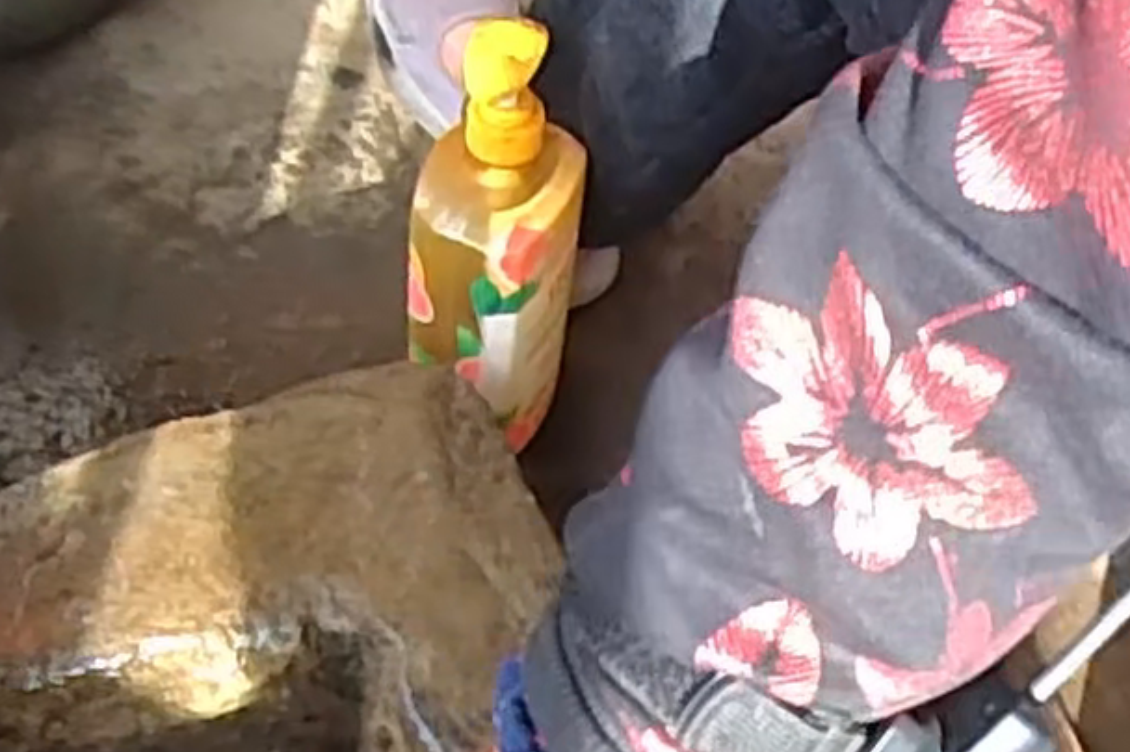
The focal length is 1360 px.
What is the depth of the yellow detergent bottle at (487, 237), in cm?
67.2
